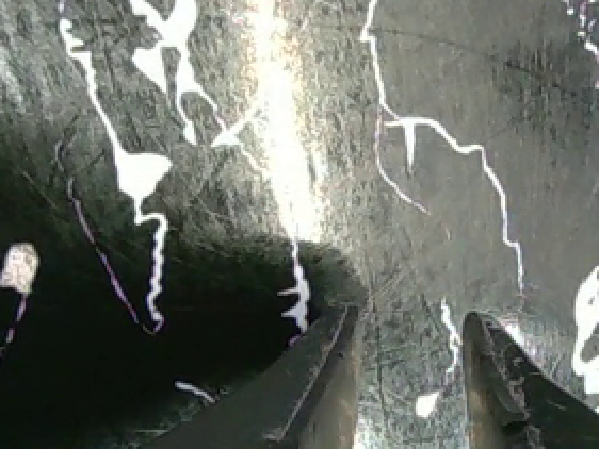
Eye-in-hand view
Operator: Tell me how far into the scene point column 459, row 296 sits, measured from the camera. Roughly is fine. Say it as you would aloud.
Robot: seventeen centimetres
Operator: How far does point column 429, row 98 lie from the point of view of this shot? Roughly is fine. Say it as you would aloud.
Robot: fifteen centimetres
Operator: Which is the more faraway one, point column 376, row 3 or point column 514, row 437?
Robot: point column 376, row 3
Operator: Need depth of point column 305, row 245 from the camera. Roughly is fine. Say it as you would aloud.
Robot: fourteen centimetres
Operator: How far off is point column 118, row 247 from whoever took this picture? Roughly is fine. Say it as you would aloud.
Robot: thirteen centimetres
Operator: how far away is point column 233, row 113 from the camera in this shot
Roughly is fine. Say it as you would aloud.
Robot: thirteen centimetres
Operator: What's the spatial distance between point column 118, row 247 and point column 459, row 296? Roughly is fine. Say it as you would aloud.
Robot: eight centimetres
